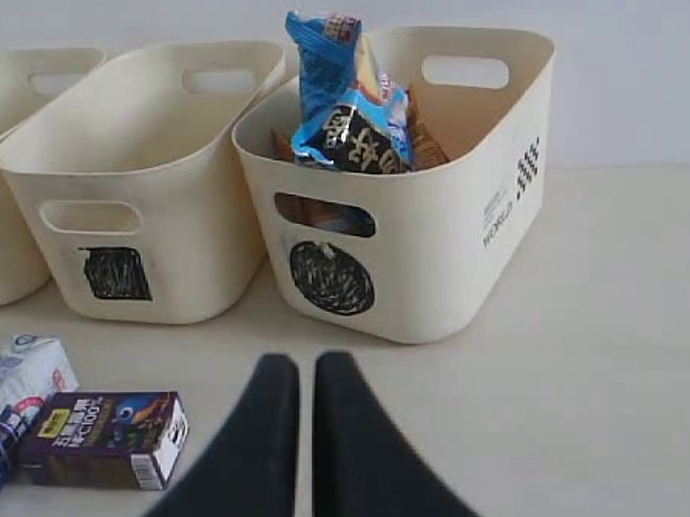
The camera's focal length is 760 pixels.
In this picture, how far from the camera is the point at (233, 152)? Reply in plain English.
The camera's distance to the point at (233, 152) comes out to 529 millimeters.
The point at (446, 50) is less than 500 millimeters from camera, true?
No.
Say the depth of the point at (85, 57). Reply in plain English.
Looking through the camera, the point at (85, 57) is about 715 millimeters away.
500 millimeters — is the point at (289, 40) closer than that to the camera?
No.
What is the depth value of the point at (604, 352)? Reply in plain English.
Seen from the camera, the point at (604, 352) lies at a depth of 506 millimeters.
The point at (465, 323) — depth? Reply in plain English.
Along the camera's viewing axis, the point at (465, 323) is 537 millimeters out.
